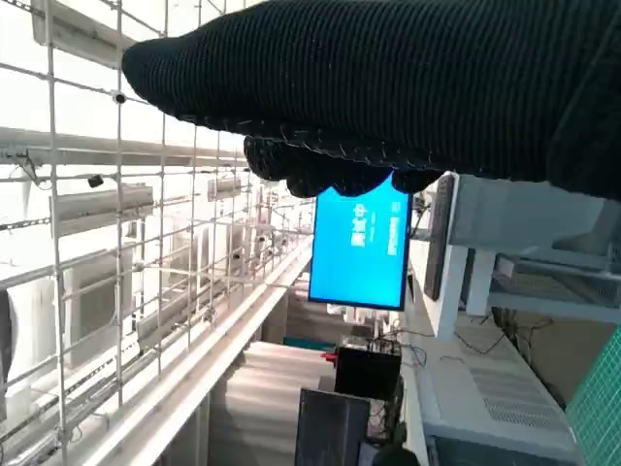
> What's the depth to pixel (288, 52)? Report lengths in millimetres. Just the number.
63
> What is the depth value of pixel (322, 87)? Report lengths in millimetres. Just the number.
62
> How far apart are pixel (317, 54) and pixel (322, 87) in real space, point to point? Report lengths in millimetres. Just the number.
5
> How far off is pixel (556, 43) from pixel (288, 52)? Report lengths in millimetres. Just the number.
38
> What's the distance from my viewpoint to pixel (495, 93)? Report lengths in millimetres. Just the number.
55
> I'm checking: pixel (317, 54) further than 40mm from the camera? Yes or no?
Yes
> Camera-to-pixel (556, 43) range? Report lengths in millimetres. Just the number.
50
